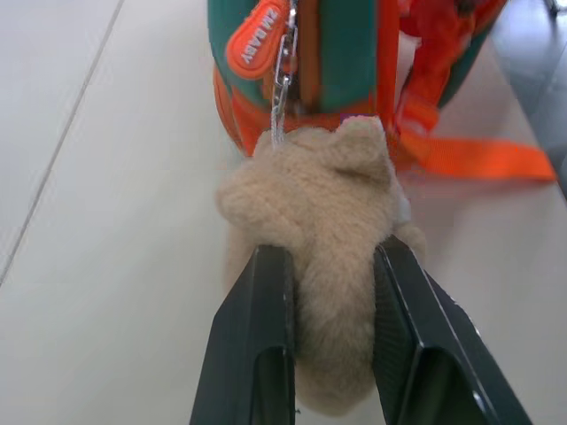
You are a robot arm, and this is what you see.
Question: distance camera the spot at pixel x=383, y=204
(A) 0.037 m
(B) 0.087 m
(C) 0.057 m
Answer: B

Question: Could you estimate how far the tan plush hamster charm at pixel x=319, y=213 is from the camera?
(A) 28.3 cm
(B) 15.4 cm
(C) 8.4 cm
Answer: C

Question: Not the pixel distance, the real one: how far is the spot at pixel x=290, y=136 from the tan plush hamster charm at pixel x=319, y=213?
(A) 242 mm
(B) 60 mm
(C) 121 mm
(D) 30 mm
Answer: D

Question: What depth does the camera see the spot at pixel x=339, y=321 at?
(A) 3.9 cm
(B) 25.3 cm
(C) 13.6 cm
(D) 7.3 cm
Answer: D

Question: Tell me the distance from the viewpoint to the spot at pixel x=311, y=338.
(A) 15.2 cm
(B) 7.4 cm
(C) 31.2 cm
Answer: B

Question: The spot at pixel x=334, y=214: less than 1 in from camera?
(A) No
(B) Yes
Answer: A

